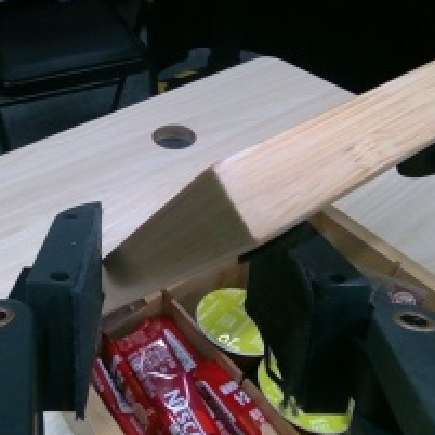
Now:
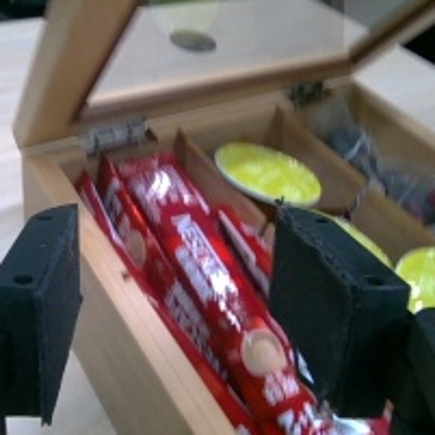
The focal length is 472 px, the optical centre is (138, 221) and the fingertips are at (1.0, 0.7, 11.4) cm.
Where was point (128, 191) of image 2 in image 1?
[128, 365]
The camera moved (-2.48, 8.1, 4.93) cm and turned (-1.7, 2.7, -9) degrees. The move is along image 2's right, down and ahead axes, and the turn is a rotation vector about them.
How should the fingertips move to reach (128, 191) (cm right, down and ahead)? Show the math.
Match in image 1: (128, 365)
Lens distortion: small
With the camera's turn undone = (128, 365) rotated by (1.7, -2.7, 9) degrees = (85, 345)
Disparity in y = 345 - 191 = 154 px
Pixels from centre = 345 - 221 = 124 px
Depth = (focal length * move down - pixels from centre * move ahead) / disparity = (472 * 8.1 - 124 * 4.93) / 154 = (3823.2 - 611.32) / 154 = 3211.88 / 154 = 20.9 cm
Right of the camera = (x - centre x) * depth / focal length = (128 - 138) * 20.9 / 472 = -0.4 cm
Down from the camera = (y - centre y) * depth / focal length = (191 - 221) * 20.9 / 472 = -1.3 cm
Offset = (right, down, depth) - fingertips = (-0.4, -1.3, 20.9) - (1.0, 0.7, 11.4) = (-1.4, -2.0, 9.5) cm
Would the fingertips close on that exact spot? no
